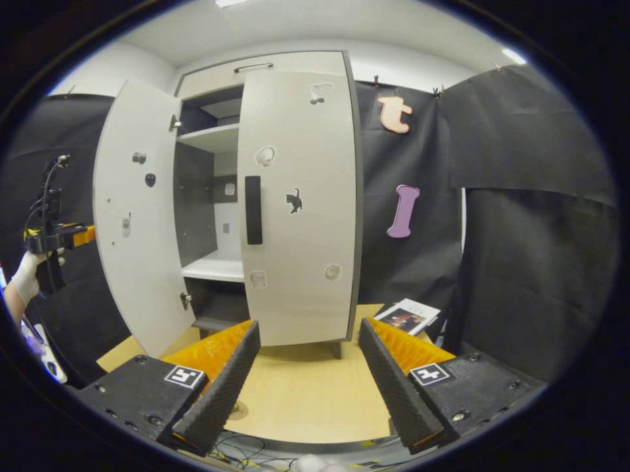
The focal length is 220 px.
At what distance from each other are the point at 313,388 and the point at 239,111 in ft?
3.511

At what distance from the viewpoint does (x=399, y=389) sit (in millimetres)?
63

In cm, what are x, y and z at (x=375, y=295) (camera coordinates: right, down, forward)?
(34.5, 38.4, 111.8)

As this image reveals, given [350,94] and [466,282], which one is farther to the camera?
[466,282]

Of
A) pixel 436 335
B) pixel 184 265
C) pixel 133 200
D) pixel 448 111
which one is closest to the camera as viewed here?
pixel 133 200

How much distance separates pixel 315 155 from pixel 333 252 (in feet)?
0.820

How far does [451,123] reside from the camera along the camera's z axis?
2.606 feet

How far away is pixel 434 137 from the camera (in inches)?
35.62

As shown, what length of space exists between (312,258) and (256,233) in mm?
141

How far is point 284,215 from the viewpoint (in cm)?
45.1

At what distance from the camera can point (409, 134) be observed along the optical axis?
3.003ft

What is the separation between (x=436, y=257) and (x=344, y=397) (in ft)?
3.107

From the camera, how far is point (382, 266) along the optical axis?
1082mm

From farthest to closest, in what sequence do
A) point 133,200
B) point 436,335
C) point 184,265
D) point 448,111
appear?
point 436,335
point 448,111
point 184,265
point 133,200

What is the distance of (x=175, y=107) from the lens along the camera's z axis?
38.1cm

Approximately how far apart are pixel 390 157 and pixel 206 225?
92.4 centimetres

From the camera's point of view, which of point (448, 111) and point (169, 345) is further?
point (448, 111)

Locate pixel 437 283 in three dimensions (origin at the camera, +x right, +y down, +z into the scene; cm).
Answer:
(72.7, 31.1, 106.4)

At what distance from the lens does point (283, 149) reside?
418mm

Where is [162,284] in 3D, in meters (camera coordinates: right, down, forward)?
(-0.397, 0.141, 0.430)

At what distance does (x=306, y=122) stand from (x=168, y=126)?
0.371 meters

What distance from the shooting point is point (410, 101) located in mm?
859

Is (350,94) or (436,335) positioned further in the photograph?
(436,335)
